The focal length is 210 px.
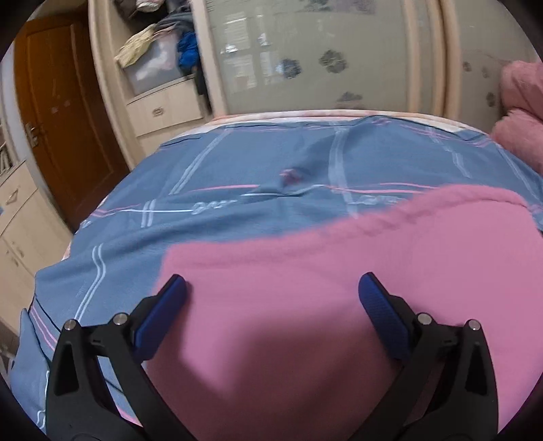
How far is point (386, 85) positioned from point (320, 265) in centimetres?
78.8

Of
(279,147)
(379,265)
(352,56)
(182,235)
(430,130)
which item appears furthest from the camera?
(352,56)

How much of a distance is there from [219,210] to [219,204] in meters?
0.02

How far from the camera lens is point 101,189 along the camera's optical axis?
4.554 ft

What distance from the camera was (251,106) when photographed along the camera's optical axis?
726 millimetres

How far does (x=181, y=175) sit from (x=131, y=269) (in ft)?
0.75

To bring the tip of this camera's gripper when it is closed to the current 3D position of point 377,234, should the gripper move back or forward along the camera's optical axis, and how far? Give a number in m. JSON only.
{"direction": "forward", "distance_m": 0.032}

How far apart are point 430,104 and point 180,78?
3.539 ft

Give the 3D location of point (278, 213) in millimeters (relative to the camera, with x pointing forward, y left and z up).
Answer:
(219, -7, 2)

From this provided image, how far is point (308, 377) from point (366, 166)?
0.31 m

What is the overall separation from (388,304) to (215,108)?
2.779 feet

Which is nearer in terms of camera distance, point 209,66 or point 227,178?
point 227,178

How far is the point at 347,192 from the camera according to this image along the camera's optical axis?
238mm

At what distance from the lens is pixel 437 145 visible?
37.9cm

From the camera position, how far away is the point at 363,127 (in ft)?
1.44

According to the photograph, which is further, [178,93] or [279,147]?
[178,93]

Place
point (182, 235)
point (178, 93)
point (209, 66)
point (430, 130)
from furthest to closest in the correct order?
point (178, 93) → point (209, 66) → point (430, 130) → point (182, 235)

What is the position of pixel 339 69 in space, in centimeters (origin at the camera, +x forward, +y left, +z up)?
(58.4, -24.4, 52.7)

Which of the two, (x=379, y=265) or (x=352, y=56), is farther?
(x=352, y=56)

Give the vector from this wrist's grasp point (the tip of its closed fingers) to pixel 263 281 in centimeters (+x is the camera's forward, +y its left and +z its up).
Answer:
(0.8, 0.6, -1.0)

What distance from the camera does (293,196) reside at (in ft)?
0.79

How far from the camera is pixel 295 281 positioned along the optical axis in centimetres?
13.7

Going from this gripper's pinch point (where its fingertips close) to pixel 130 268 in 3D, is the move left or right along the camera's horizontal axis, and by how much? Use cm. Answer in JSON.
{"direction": "left", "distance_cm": 16.0}

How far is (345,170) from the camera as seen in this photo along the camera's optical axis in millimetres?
287

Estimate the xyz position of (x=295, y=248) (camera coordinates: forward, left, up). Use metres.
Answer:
(0.161, -0.018, -0.025)

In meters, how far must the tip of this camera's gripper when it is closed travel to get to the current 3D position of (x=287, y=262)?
0.02

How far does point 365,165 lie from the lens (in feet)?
1.01
